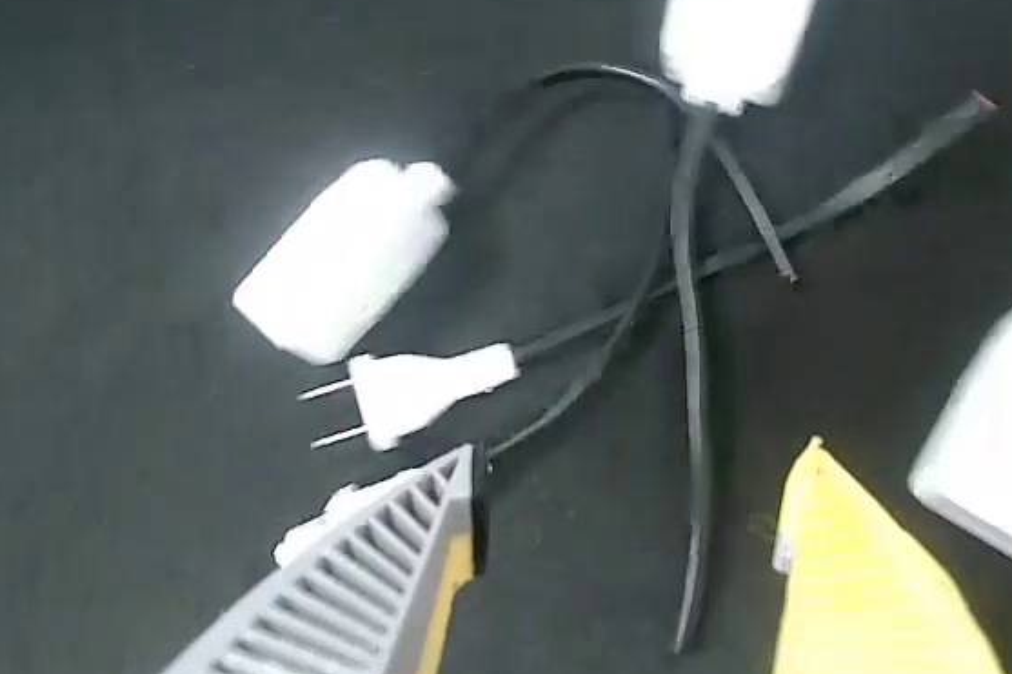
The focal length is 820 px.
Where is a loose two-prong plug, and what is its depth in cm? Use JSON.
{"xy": [415, 398], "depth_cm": 20.4}
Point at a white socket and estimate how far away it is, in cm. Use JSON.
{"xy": [342, 257], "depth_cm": 19.7}
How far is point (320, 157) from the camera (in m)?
0.233
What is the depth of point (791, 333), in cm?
20.4
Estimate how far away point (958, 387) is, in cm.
19.5
